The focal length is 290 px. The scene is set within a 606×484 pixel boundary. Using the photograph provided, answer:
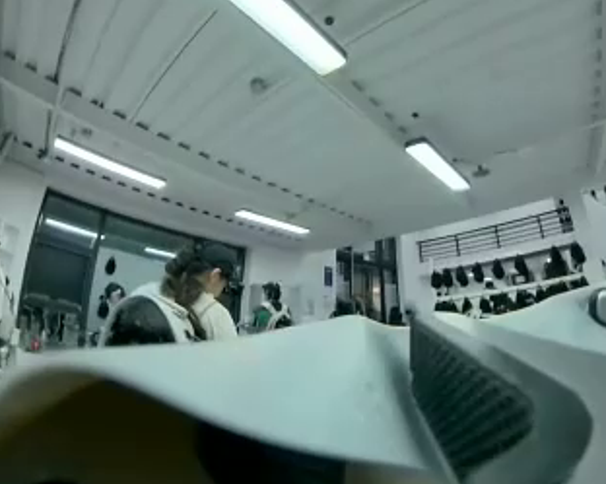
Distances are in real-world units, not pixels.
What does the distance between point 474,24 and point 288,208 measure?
11.393ft

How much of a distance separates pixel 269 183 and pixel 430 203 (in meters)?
2.45

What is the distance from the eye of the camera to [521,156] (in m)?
2.64

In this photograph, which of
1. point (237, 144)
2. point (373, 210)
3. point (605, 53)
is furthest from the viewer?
point (373, 210)

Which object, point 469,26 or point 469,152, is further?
point 469,152

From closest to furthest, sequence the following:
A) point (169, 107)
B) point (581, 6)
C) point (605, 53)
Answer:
point (581, 6)
point (605, 53)
point (169, 107)

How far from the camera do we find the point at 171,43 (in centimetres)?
174.7

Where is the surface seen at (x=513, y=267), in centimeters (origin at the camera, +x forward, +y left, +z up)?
(301.6, -252.2, -42.3)

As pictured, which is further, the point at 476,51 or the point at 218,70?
the point at 218,70

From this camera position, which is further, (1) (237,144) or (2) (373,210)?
(2) (373,210)

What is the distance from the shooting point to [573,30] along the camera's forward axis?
3.436 feet

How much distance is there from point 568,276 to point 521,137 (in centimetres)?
174.9

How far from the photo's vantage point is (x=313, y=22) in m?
1.15

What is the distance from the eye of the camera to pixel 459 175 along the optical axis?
8.200 feet

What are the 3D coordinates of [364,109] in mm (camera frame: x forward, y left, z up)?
(2025, -435, 998)

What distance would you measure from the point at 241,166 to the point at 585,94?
368.7 centimetres

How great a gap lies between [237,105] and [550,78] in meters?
2.66

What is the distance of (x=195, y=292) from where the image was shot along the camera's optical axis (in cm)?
108.8

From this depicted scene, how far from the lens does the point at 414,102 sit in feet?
6.83

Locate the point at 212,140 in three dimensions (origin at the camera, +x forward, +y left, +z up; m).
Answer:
(2.951, 0.964, 1.002)

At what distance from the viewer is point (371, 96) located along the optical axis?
208.4cm

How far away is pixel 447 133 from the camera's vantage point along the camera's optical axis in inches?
95.58

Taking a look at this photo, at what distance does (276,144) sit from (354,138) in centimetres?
81.0
